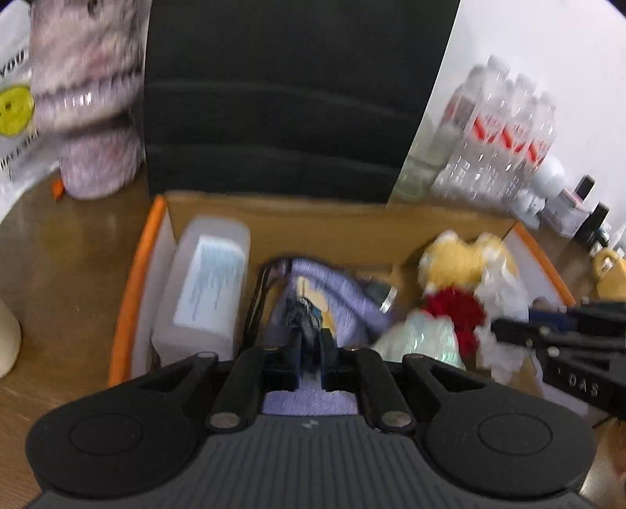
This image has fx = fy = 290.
1. how far between the black paper bag at pixel (290, 98) and the pinkish vase at pixel (90, 98)
Report lengths in mm. Reply in plain English.
Going straight from the black paper bag at pixel (290, 98) to the pinkish vase at pixel (90, 98) covers 185 mm.
2. Distance of the pinkish vase at pixel (90, 98) from the lens? Report lengths in mm. Reply in plain English.
The range from the camera to the pinkish vase at pixel (90, 98) is 172 mm.
3. What's the camera depth reading for the yellow plush toy at pixel (466, 259)? Report lengths in mm. Reply in plain English.
Relative to the camera, the yellow plush toy at pixel (466, 259) sits at a depth of 216 mm.
4. Give an estimate of the distance between the surface at (520, 198) and the orange cardboard box at pixel (129, 290). Report lengths in mm. Reply in plain English.
The distance separating the surface at (520, 198) and the orange cardboard box at pixel (129, 290) is roughly 570 mm.
5. What is the distance between the camera and the purple cloth at pixel (344, 298)? Report lengths in mm. Reply in plain English.
From the look of it, the purple cloth at pixel (344, 298) is 217 mm from the camera.
6. Determine the distance from the surface at (433, 377) to the purple cloth at pixel (344, 298). Report lengths in mm. Reply in plain English.
The surface at (433, 377) and the purple cloth at pixel (344, 298) sit about 140 mm from each other.
7. Is the separation between the black paper bag at pixel (290, 98) and the camera under 300 mm? Return a boolean.
true
